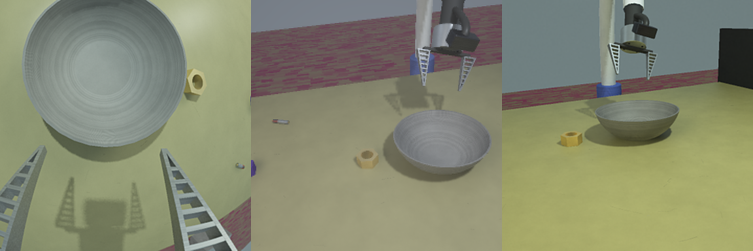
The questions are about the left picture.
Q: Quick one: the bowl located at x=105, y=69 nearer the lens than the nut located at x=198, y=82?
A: Yes.
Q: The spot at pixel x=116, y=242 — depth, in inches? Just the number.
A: 9.9
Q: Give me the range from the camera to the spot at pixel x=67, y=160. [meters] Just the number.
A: 0.202
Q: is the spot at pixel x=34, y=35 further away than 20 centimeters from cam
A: No.
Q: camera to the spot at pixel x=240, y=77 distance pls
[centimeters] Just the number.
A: 29.1
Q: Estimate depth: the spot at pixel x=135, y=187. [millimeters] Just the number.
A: 242
